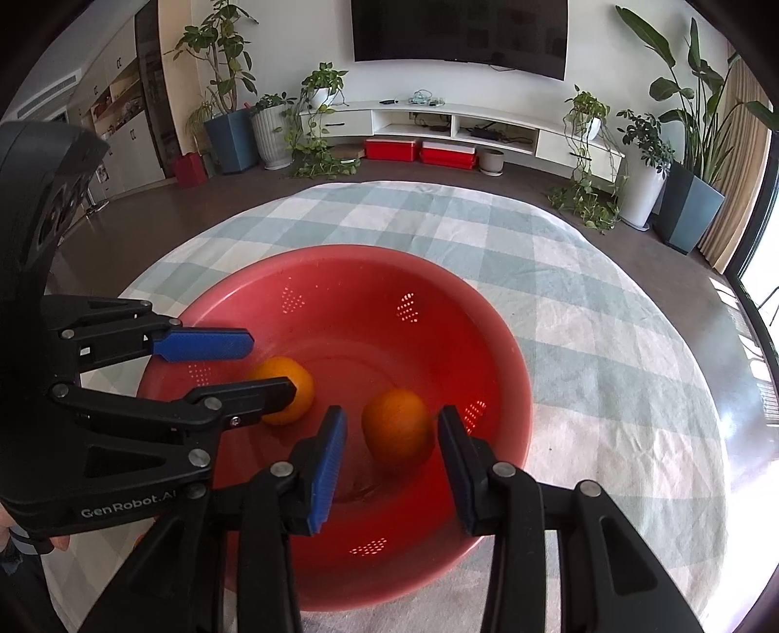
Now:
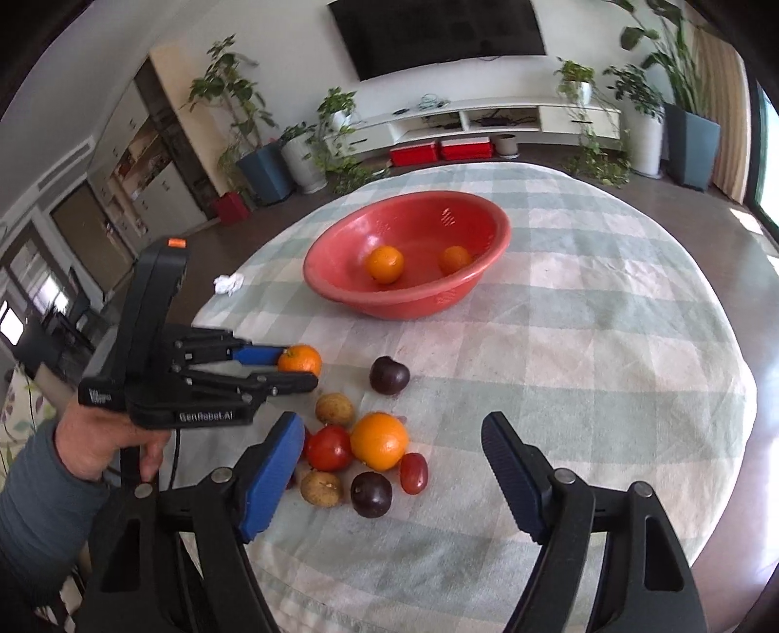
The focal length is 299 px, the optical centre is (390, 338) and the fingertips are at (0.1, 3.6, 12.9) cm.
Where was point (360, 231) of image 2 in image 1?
[255, 300]
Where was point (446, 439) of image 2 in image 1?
out of view
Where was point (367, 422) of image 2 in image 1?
out of view
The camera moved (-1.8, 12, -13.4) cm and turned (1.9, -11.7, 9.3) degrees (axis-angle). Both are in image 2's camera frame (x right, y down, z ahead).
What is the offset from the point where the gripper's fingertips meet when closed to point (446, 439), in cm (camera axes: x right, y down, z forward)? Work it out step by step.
Match in image 1: out of view, so can't triangulate
Depth: about 19.0 cm
Right of the camera: about 3.8 cm
Down from the camera: about 6.8 cm
Offset = (right, down, depth) - fingertips = (3.8, 6.8, 19.0) - (0.1, 3.6, 12.9) = (3.7, 3.2, 6.1) cm
Would closing now pinch that exact spot? no
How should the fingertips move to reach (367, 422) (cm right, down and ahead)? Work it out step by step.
Match in image 1: out of view, so can't triangulate
Depth: about 18.3 cm
Right of the camera: about -1.5 cm
Down from the camera: about 5.3 cm
Offset = (right, down, depth) - fingertips = (-1.5, 5.3, 18.3) - (0.1, 3.6, 12.9) = (-1.6, 1.7, 5.4) cm
Would closing now pinch that exact spot? no
